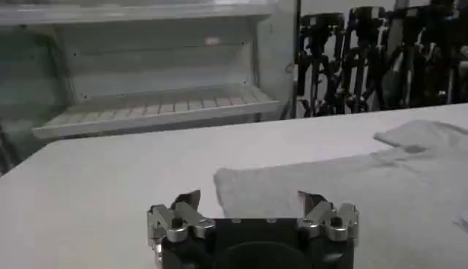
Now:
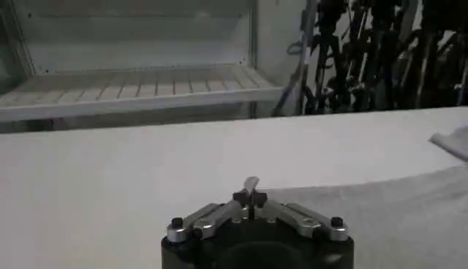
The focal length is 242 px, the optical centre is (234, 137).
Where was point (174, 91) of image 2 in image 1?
[188, 108]
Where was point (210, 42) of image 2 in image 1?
[218, 66]
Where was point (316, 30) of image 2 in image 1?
[308, 51]
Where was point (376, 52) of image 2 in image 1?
[364, 67]
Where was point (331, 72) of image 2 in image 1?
[323, 86]
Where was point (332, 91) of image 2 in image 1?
[324, 102]
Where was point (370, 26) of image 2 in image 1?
[356, 45]
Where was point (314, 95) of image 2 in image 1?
[309, 106]
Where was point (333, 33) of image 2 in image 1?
[323, 53]
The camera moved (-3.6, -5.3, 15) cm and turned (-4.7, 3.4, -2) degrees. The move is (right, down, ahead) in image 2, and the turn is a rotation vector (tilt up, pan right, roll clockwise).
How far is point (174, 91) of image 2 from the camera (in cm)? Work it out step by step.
Same point in image 1: (188, 108)
Lens distortion: small
Without the rotation = (188, 108) rotated by (4.7, -3.4, 2) degrees = (174, 85)
Disparity in y = 85 − 91 = -6 px, too small to triangulate
Depth ≈ 81.8 cm
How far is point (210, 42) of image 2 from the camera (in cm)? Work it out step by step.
Same point in image 1: (218, 66)
Lens distortion: small
Without the rotation = (218, 66) rotated by (4.7, -3.4, 2) degrees = (206, 43)
Disparity in x = 206 − 210 = -4 px, too small to triangulate
Depth ≈ 106.7 cm
